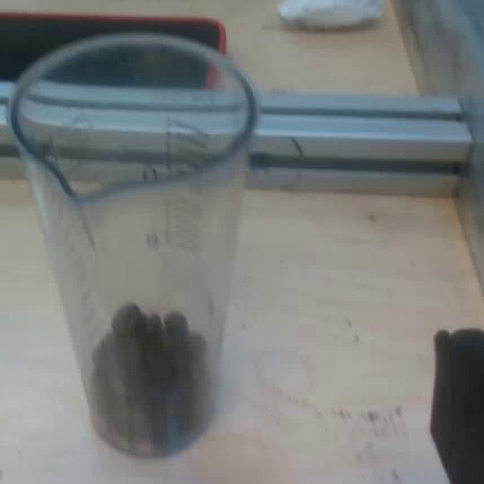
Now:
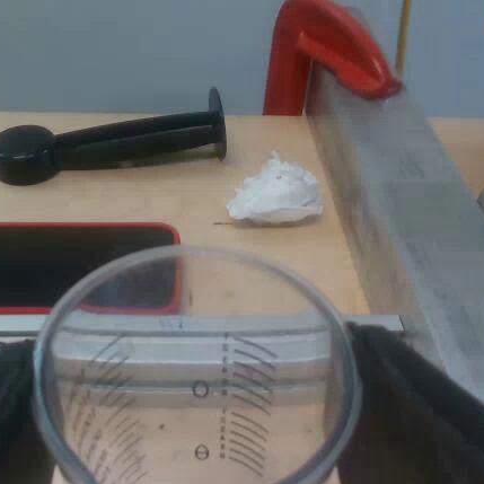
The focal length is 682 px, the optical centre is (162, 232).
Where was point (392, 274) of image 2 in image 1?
[453, 57]
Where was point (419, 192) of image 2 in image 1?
out of view
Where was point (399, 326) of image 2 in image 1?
[457, 108]
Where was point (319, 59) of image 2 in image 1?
out of view
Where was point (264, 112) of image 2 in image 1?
out of view
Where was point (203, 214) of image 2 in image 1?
[252, 18]
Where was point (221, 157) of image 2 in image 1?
out of view
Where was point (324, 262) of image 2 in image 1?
[379, 64]
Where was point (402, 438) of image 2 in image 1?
on the gripper
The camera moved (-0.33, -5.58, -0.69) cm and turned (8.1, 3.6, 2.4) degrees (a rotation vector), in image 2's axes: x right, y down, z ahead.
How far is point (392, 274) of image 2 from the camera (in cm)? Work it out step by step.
Same point in image 1: (453, 57)
Lens distortion: small
With the camera's turn undone = (453, 57) rotated by (-8.1, -3.6, -2.4) degrees = (392, 149)
Shift in y = 149 - 274 = -125 px
Pixels from centre = 149 - 232 = -83 px
Depth = (focal length × move down - pixels from centre × move ahead) / shift = (682 × (-5.58) - (-83) × (-0.69)) / (-125) = (-3805.56 - 57.27) / (-125) = -3862.83 / (-125) = 30.9 cm
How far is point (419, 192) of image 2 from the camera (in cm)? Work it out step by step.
Same point in image 1: out of view, so can't triangulate
Depth ≈ 34.8 cm
